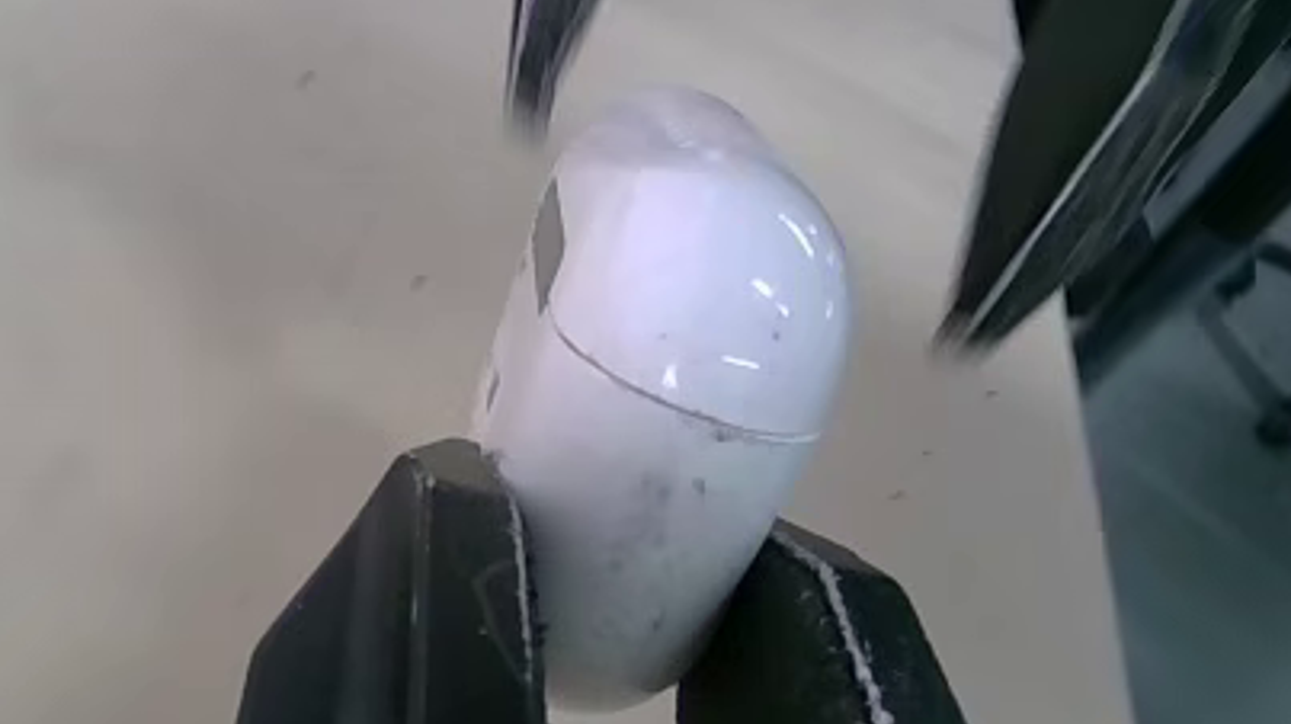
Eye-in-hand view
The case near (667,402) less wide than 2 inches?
Yes.
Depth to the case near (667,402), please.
Around 3 inches.
